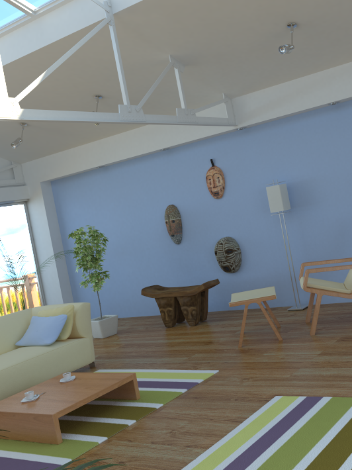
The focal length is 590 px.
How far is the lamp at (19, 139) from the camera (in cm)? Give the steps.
Edges: (25, 122), (13, 149)
True span ≈ 37.3 cm
Span in the image = √((25 - 13)² + (149 - 122)²) = 30 px
Distance from the camera = focal length × true span / span in the image = 590 × 37.3 / 30 = 733.6 cm
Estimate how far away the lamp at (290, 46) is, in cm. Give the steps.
Edges: (295, 23), (283, 54)
True span ≈ 30.9 cm
Span in the image = √((295 - 283)² + (54 - 23)²) = 33 px
Distance from the camera = focal length × true span / span in the image = 590 × 30.9 / 33 = 552.5 cm
